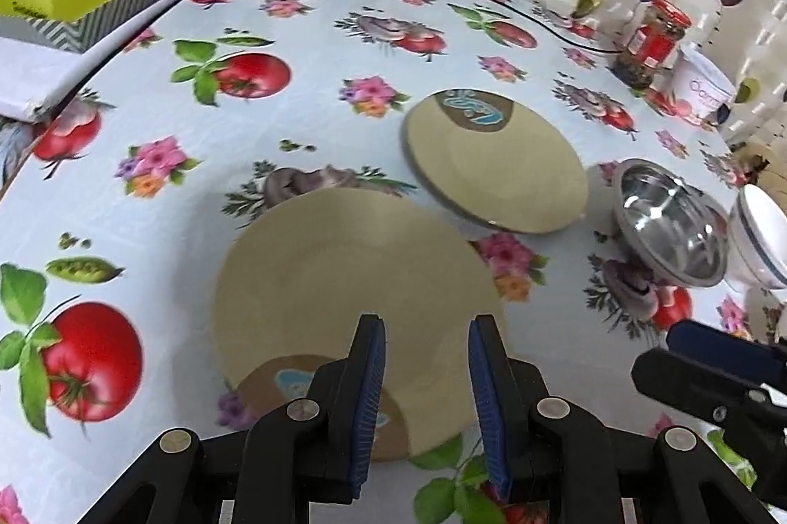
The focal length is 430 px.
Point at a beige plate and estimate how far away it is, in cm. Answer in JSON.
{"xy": [481, 148], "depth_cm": 32.9}
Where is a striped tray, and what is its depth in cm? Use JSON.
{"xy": [94, 23], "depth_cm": 27.9}
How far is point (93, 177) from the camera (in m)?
0.22
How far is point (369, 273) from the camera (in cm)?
23.3
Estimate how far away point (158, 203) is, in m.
0.23
